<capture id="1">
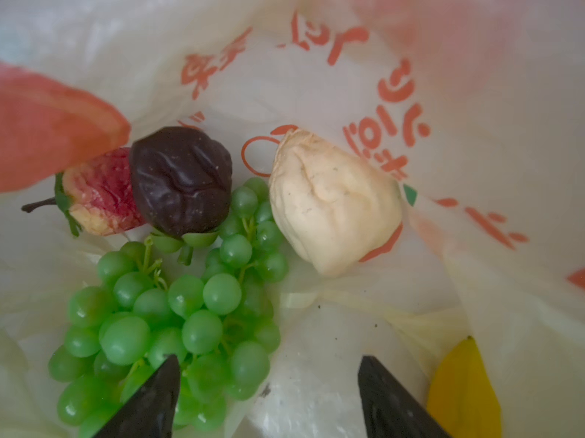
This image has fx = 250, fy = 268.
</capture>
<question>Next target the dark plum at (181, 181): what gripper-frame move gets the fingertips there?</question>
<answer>5 cm to the left, then 5 cm up, then 7 cm forward</answer>
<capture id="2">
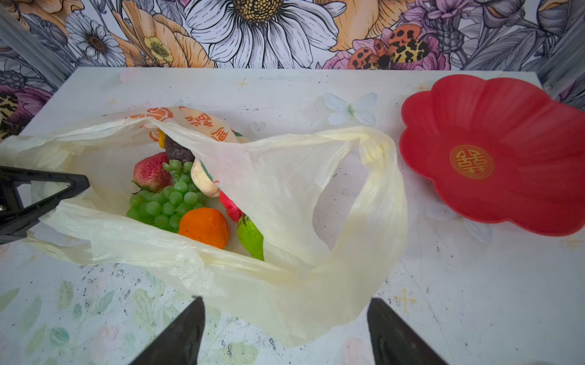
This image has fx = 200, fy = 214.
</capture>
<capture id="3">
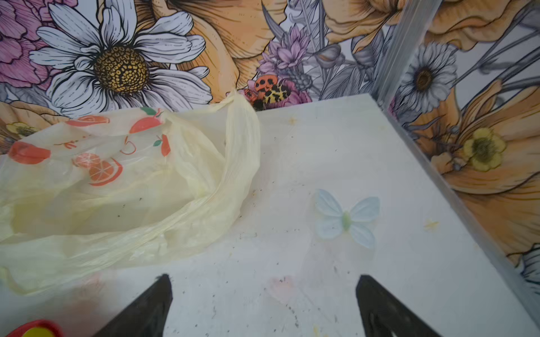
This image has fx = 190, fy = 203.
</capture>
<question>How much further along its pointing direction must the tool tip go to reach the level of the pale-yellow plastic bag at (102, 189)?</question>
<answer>27 cm</answer>
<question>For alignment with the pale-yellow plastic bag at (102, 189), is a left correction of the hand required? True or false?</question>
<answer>true</answer>
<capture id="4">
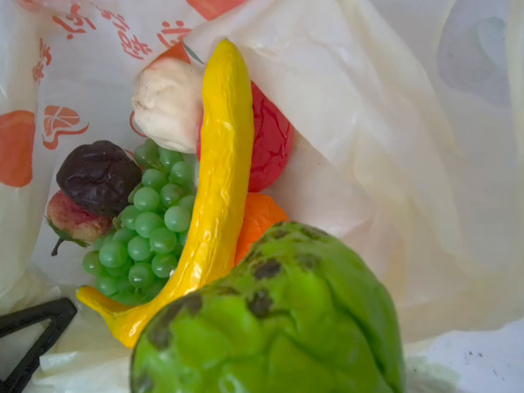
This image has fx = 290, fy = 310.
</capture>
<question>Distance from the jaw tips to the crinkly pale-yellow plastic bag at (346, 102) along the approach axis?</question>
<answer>8 cm</answer>
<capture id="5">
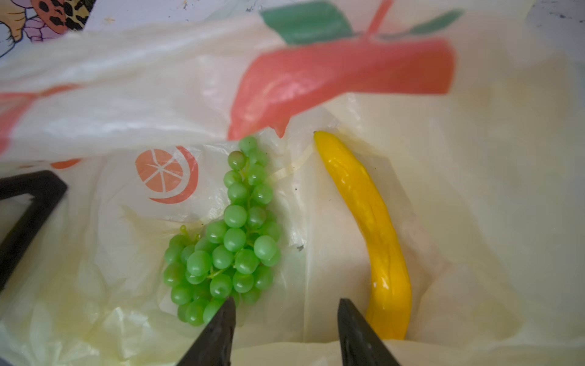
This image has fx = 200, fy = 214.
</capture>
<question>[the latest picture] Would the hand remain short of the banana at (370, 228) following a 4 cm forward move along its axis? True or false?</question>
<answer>true</answer>
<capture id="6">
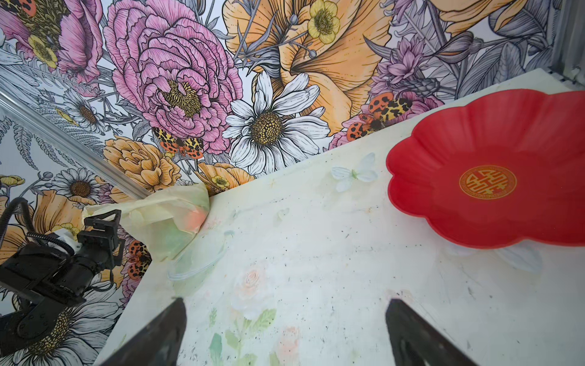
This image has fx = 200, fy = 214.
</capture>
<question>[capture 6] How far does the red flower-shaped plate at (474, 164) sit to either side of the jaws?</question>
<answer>30 cm to the right</answer>
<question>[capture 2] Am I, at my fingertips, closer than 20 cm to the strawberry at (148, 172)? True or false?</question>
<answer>false</answer>
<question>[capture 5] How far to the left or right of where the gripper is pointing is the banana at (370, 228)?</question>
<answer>7 cm to the right</answer>
